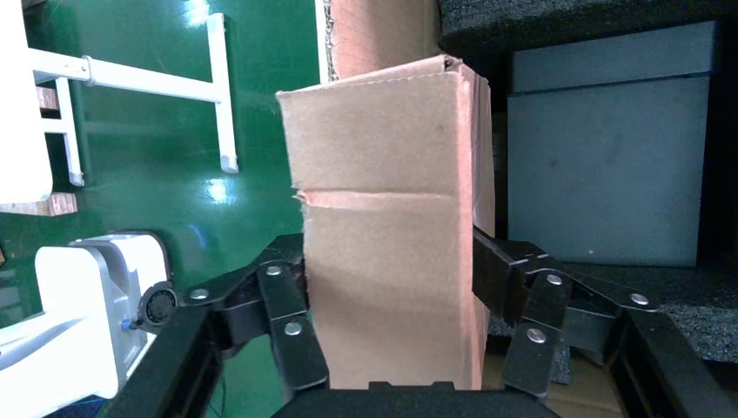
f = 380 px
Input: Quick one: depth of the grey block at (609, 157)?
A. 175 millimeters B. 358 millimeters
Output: B. 358 millimeters
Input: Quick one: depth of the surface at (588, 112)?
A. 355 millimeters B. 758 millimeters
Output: A. 355 millimeters
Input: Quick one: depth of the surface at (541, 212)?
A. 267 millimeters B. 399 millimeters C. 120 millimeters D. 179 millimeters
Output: B. 399 millimeters
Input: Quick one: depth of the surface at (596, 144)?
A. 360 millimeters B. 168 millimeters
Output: A. 360 millimeters
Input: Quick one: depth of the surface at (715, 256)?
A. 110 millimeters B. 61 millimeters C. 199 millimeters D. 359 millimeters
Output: D. 359 millimeters
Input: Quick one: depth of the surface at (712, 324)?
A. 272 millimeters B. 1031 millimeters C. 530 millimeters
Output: A. 272 millimeters
